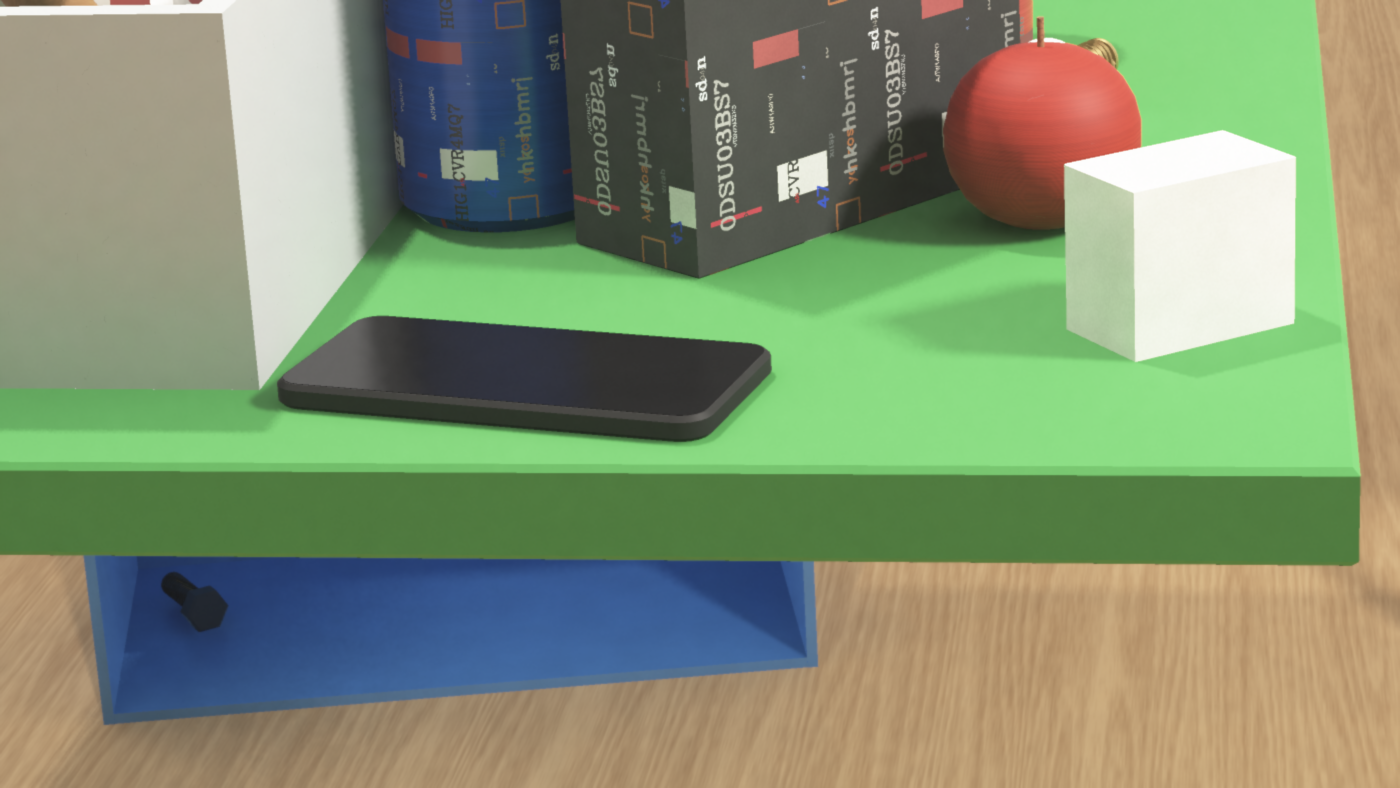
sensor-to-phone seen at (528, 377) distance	106.5 cm.
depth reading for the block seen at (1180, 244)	107.0 cm.
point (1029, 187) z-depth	117.4 cm.
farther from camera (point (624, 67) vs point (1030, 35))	Point (1030, 35).
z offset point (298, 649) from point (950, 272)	154.8 cm.
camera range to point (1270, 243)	108.7 cm.
